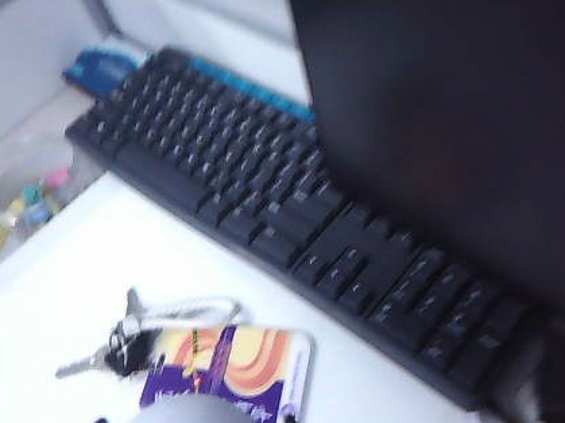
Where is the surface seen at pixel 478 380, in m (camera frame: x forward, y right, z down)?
(0.360, 0.111, 0.096)

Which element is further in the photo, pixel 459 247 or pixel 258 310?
pixel 258 310

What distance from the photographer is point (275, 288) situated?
0.454m

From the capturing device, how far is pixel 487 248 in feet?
1.020

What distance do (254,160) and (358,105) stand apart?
0.666 ft

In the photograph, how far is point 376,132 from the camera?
308 mm

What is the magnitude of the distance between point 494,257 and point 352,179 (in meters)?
0.093

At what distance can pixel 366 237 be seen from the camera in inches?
17.00

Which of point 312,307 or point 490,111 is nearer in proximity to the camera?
point 490,111

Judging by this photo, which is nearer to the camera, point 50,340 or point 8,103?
point 50,340

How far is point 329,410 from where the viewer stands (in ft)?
1.299

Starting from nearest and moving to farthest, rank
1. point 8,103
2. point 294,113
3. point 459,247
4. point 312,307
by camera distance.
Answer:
point 459,247
point 312,307
point 294,113
point 8,103

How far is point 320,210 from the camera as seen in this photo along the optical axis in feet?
1.487

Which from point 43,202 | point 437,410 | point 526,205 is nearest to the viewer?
point 526,205

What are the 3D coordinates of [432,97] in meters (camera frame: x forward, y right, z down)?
(0.255, 0.062, -0.047)

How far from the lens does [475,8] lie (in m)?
0.205

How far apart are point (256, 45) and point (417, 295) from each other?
0.258 m

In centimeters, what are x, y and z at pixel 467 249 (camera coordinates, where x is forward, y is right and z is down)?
(32.8, 9.7, 2.0)

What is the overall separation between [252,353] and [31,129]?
42.7 centimetres

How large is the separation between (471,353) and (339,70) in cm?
18.8

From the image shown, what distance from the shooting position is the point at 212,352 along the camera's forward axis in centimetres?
42.9

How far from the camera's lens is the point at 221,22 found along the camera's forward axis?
53.6 cm

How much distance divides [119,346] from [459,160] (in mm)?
278
